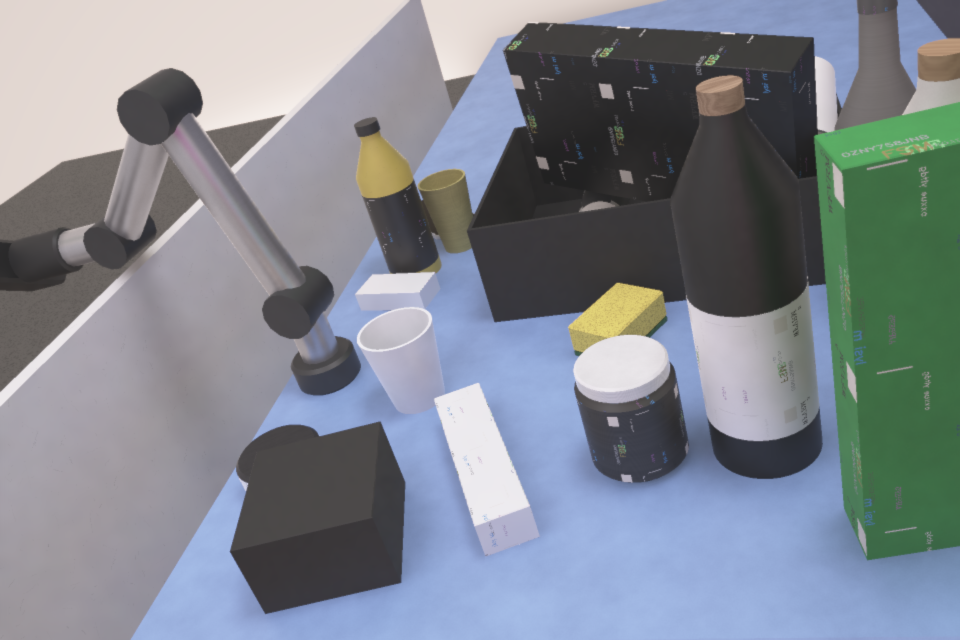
Estimate the distance between the camera and the block seen at (397, 291). (Unit: mm) A rough figure will do. Number only. 1101
Is it the box seen at (322, 519) or the point at (821, 368) that's farther from the camera? point at (821, 368)
Please compare the jar seen at (631, 408) and the point at (941, 456) and say which is nearer to the camera. point at (941, 456)
